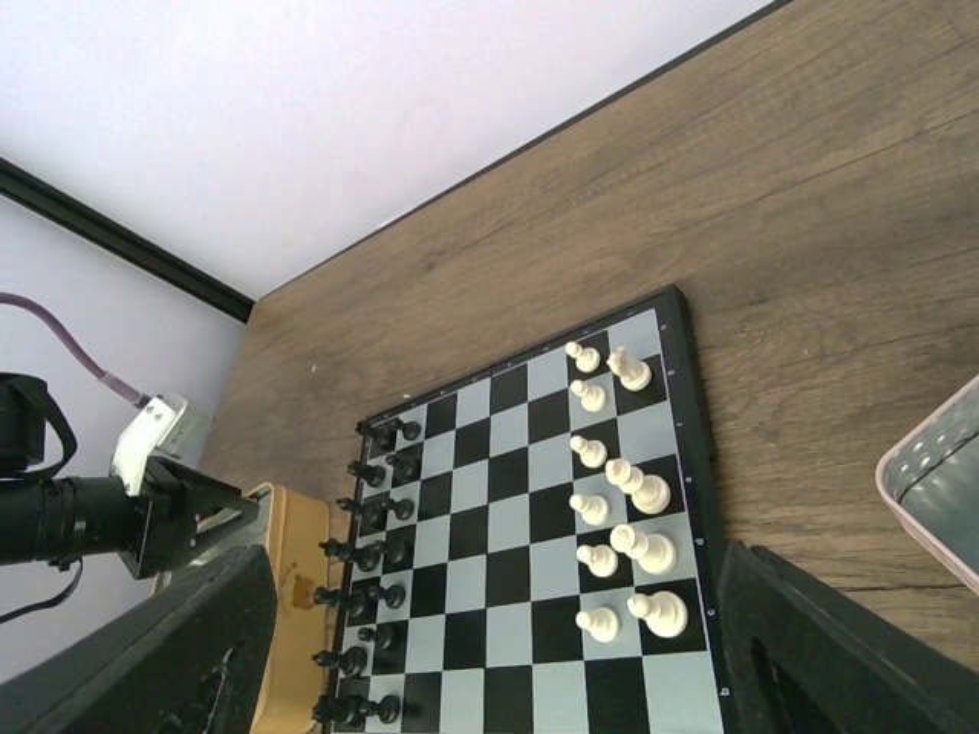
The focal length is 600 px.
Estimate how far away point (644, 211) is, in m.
0.427
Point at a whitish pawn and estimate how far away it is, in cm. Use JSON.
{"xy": [586, 358], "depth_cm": 37.1}
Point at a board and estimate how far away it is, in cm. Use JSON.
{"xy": [491, 656], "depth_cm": 33.0}
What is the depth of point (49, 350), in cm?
70.6
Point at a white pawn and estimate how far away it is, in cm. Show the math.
Position in the image: (661, 610)
Edges: (657, 592), (657, 635)
Apparent span = 635 − 592 = 43 px
Real span ≈ 1.9 cm
Depth = focal length × real span ÷ apparent span = 600 × 1.9 ÷ 43 = 26.5 cm
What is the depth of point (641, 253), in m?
0.412
